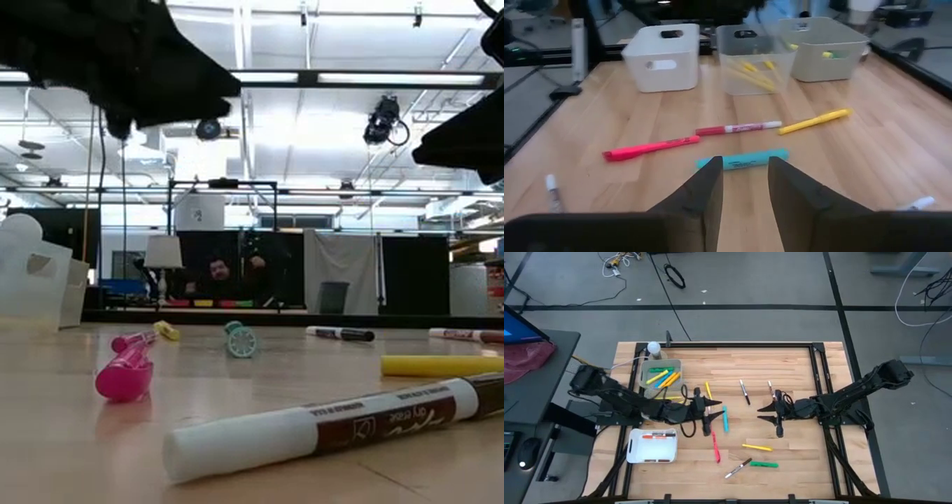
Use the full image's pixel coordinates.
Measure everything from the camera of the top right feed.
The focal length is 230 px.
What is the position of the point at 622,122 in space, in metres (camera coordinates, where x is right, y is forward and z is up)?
(-0.176, 0.383, 0.009)

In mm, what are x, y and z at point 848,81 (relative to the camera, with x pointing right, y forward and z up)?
(253, 469, 96)

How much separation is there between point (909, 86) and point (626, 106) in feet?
1.808

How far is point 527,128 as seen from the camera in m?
0.380

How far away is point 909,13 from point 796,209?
4.385m

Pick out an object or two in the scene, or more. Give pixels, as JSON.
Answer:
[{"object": "bins", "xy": [745, 52]}]

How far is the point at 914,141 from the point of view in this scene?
0.326m

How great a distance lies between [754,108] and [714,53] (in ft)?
0.920

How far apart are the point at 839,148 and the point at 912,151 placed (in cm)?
9.8

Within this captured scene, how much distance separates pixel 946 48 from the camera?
267.0cm

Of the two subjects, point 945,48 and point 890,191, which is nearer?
point 890,191

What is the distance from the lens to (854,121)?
1.197ft

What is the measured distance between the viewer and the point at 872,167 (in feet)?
0.957

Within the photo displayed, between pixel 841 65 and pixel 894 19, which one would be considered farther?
pixel 894 19

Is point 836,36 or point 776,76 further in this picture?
point 836,36

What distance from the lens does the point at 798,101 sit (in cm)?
41.6

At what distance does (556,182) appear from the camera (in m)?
0.288

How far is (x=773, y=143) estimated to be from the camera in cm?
33.1
